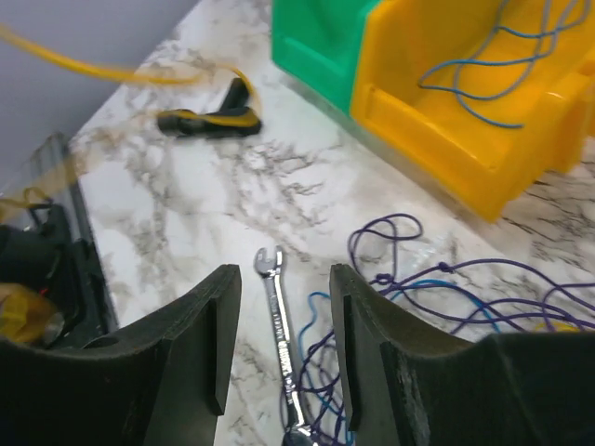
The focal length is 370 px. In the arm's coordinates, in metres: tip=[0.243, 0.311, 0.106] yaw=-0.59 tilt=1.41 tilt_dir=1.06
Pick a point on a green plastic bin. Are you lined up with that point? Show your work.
Green plastic bin: at (317, 32)
Where the gripper would land if lowered straight down: (361, 324)
Error right in the image ~ -0.003 m
Error up in the image ~ 0.249 m
Image right, in the arm's axes = (cos(yaw), sin(yaw)) = (cos(-0.59), sin(-0.59)) = (0.831, -0.556)
Image up, in the arm's axes = (-sin(yaw), cos(yaw)) = (0.556, 0.831)
Move = error right * image right + error up * image up = -0.003 * (0.831, -0.556) + 0.249 * (0.556, 0.831) = (0.136, 0.209) m
Goal = tip + move = (0.243, 0.311) + (0.136, 0.209) = (0.379, 0.520) m
Length of the move = sqrt(0.136**2 + 0.209**2) = 0.249 m
Lined up (within 0.02 m)? 0.249 >= 0.02, so no
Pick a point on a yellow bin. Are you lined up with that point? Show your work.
Yellow bin: at (484, 163)
Where the gripper would land if lowered straight down: (361, 324)
Error right in the image ~ 0.086 m
Error up in the image ~ 0.056 m
Image right, in the arm's axes = (cos(yaw), sin(yaw)) = (cos(-0.59), sin(-0.59)) = (0.831, -0.556)
Image up, in the arm's axes = (-sin(yaw), cos(yaw)) = (0.556, 0.831)
Move = error right * image right + error up * image up = 0.086 * (0.831, -0.556) + 0.056 * (0.556, 0.831) = (0.103, -0.001) m
Goal = tip + move = (0.243, 0.311) + (0.103, -0.001) = (0.346, 0.310) m
Length of the move = sqrt(0.103**2 + (-0.001)**2) = 0.103 m
Lined up (within 0.02 m)? 0.103 >= 0.02, so no
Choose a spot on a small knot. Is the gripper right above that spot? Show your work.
Small knot: at (442, 265)
Where the gripper would land if lowered straight down: (361, 324)
Error right in the image ~ 0.053 m
Error up in the image ~ 0.027 m
Image right, in the arm's axes = (cos(yaw), sin(yaw)) = (cos(-0.59), sin(-0.59)) = (0.831, -0.556)
Image up, in the arm's axes = (-sin(yaw), cos(yaw)) = (0.556, 0.831)
Move = error right * image right + error up * image up = 0.053 * (0.831, -0.556) + 0.027 * (0.556, 0.831) = (0.059, -0.007) m
Goal = tip + move = (0.243, 0.311) + (0.059, -0.007) = (0.302, 0.304) m
Length of the move = sqrt(0.059**2 + (-0.007)**2) = 0.059 m
Lined up (within 0.02 m)? 0.059 >= 0.02, so no
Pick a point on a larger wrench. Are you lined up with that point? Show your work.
Larger wrench: at (273, 267)
Where the gripper would land if lowered straight down: (361, 324)
Error right in the image ~ -0.061 m
Error up in the image ~ 0.050 m
Image right, in the arm's axes = (cos(yaw), sin(yaw)) = (cos(-0.59), sin(-0.59)) = (0.831, -0.556)
Image up, in the arm's axes = (-sin(yaw), cos(yaw)) = (0.556, 0.831)
Move = error right * image right + error up * image up = -0.061 * (0.831, -0.556) + 0.050 * (0.556, 0.831) = (-0.023, 0.075) m
Goal = tip + move = (0.243, 0.311) + (-0.023, 0.075) = (0.220, 0.386) m
Length of the move = sqrt((-0.023)**2 + 0.075**2) = 0.078 m
Lined up (within 0.02 m)? 0.078 >= 0.02, so no
